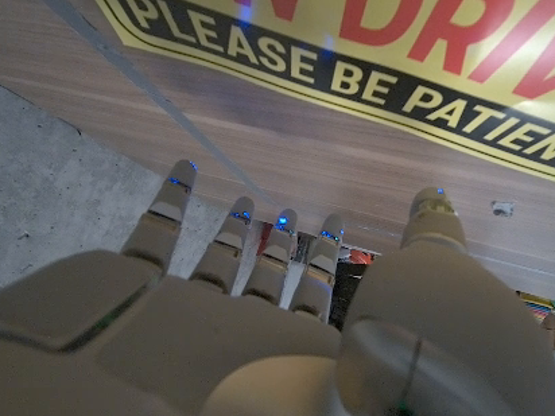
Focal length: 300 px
distance from point (338,125) to point (123,203) (centimeters)	53.4
depth at point (338,125) (centimeters)	20.9
point-to-point distance point (78,177)–point (200,111) (centimeters)	36.2
nearest pick (point (129,124), point (123,203))	point (129,124)
estimated depth of point (433,181) (centimeters)	24.0
closer to viewer point (200,111) vs point (78,177)	point (200,111)
point (255,115) z-depth (centimeters)	24.2
